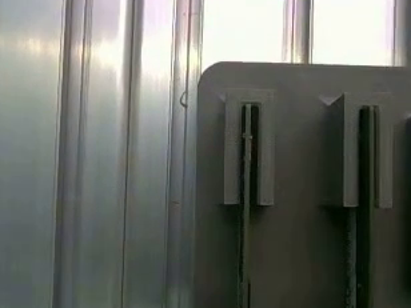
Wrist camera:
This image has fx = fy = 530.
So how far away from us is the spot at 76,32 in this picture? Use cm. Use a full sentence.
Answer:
The distance between the lens and the spot at 76,32 is 19.5 cm.
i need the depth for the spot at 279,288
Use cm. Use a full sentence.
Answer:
The spot at 279,288 has a depth from the camera of 17.6 cm.
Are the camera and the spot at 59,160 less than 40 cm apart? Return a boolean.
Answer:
True
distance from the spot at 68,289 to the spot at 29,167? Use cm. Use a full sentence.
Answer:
Measured point to point, the spot at 68,289 and the spot at 29,167 are 4.6 cm apart.
